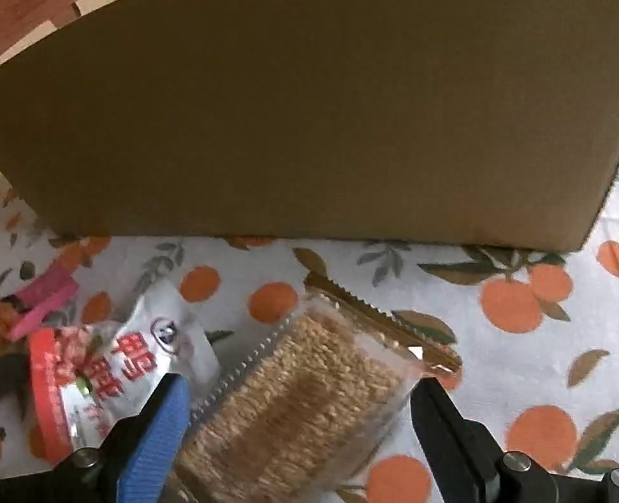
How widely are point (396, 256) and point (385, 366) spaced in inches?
2.65

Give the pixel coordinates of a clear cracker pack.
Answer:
(305, 405)

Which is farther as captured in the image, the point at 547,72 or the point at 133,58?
the point at 133,58

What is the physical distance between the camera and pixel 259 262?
6.99 inches

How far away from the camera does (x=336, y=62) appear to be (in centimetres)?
10.3

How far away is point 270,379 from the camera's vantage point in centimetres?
10.8

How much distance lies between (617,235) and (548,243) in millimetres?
47

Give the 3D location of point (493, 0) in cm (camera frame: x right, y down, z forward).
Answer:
(4.6, -6.4, 7.6)

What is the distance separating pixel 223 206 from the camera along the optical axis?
170 mm

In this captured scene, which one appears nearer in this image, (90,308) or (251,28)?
(251,28)

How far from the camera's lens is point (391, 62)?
10.0 cm

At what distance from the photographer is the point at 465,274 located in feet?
0.50

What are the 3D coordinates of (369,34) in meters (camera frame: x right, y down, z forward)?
(0.016, -0.059, 0.094)

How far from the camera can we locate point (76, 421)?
12.9 centimetres

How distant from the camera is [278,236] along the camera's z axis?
18.4 cm

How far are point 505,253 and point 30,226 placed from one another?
0.32 metres

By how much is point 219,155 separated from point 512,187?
4.29 inches
